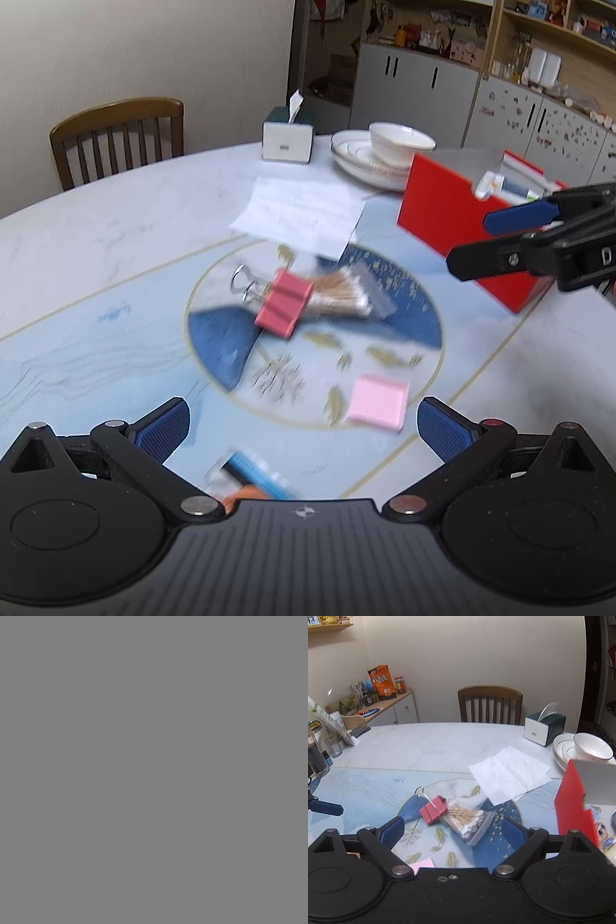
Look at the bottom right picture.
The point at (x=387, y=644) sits 101.5 centimetres from the camera.
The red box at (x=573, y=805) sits 23.3 centimetres from the camera.
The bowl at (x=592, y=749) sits 36.8 centimetres from the camera.
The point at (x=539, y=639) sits 85.1 centimetres from the camera.
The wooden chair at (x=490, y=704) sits 121.6 centimetres from the camera.
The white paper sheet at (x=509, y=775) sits 41.2 centimetres from the camera.
